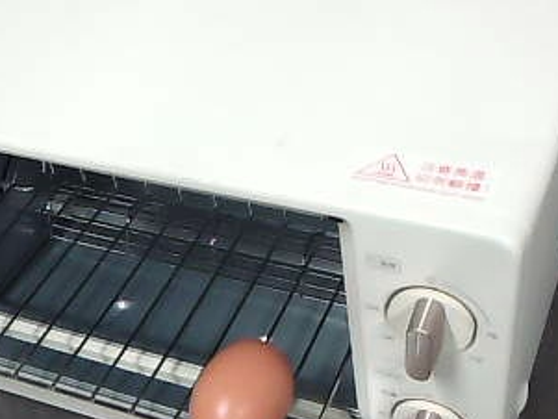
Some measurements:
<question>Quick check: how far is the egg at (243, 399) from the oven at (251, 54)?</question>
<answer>They're about 0.153 meters apart.</answer>
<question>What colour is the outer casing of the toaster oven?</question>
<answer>The casing is white.</answer>
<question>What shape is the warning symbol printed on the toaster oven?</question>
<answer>The warning symbol is a triangle.</answer>
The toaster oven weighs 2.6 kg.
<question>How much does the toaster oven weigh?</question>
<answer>The toaster oven weighs 2.6 kg.</answer>
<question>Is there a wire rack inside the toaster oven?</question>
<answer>Yes, there is.</answer>
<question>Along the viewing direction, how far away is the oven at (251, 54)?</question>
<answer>0.382 meters or so.</answer>
